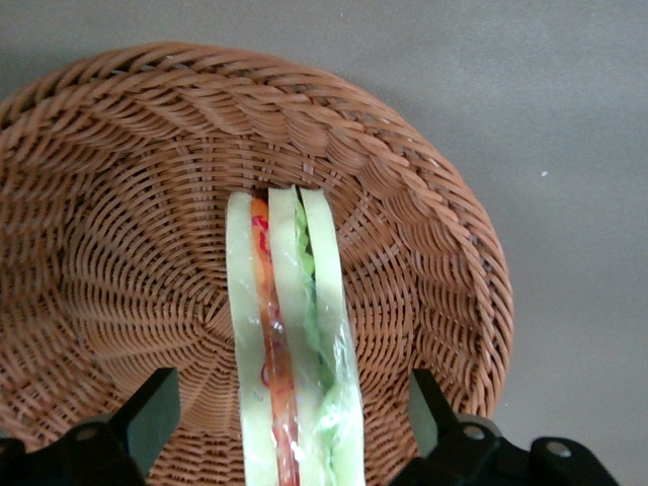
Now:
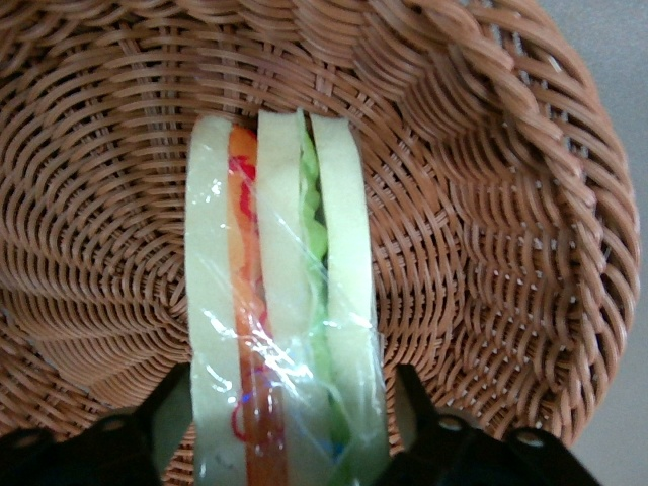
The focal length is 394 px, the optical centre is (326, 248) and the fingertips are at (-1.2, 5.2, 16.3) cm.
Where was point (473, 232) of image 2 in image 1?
[416, 257]
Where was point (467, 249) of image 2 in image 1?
[415, 270]
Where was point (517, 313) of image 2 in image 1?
[450, 311]
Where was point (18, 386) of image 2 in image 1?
[86, 395]
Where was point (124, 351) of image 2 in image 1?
[168, 361]
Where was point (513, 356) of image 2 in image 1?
[453, 343]
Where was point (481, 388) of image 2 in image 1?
[436, 371]
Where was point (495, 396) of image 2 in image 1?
[445, 375]
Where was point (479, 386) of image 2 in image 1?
[435, 370]
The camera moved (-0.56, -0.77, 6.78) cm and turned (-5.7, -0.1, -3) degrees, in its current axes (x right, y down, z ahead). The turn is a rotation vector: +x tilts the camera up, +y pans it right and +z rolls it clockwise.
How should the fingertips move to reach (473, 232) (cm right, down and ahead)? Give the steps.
Same point in image 1: (416, 257)
Lens distortion: small
With the camera's turn undone = (416, 257) rotated by (5.7, 0.1, 3) degrees = (417, 222)
Shift in x = 417 − 473 = -56 px
Pixels from centre = 417 − 326 = 91 px
Depth = (focal length × move right − pixels from centre × move ahead) ÷ shift = (394 × (-0.56) − 91 × 6.78) ÷ (-56) = (-220.64 − 616.98) ÷ (-56) = -837.62 ÷ (-56) = 15.0 cm
Right of the camera = (x − centre x) × depth ÷ focal length = (473 − 326) × 15.0 ÷ 394 = 5.6 cm
Down from the camera = (y − centre y) × depth ÷ focal length = (232 − 248) × 15.0 ÷ 394 = -0.6 cm
Offset = (right, down, depth) − fingertips = (5.6, -0.6, 15.0) − (-1.2, 5.2, 16.3) = (6.8, -5.8, -1.3) cm
Between the fingers? no
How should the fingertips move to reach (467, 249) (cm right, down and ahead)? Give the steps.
Same point in image 1: (415, 270)
Lens distortion: small
With the camera's turn undone = (415, 270) rotated by (5.7, 0.1, 3) degrees = (415, 235)
Shift in x = 415 − 467 = -52 px
Pixels from centre = 415 − 326 = 89 px
Depth = (focal length × move right − pixels from centre × move ahead) ÷ shift = (394 × (-0.56) − 89 × 6.78) ÷ (-52) = (-220.64 − 603.42) ÷ (-52) = -824.06 ÷ (-52) = 15.8 cm
Right of the camera = (x − centre x) × depth ÷ focal length = (467 − 326) × 15.8 ÷ 394 = 5.7 cm
Down from the camera = (y − centre y) × depth ÷ focal length = (249 − 248) × 15.8 ÷ 394 = 0.0 cm
Offset = (right, down, depth) − fingertips = (5.7, 0.0, 15.8) − (-1.2, 5.2, 16.3) = (6.9, -5.2, -0.5) cm
Between the fingers? no
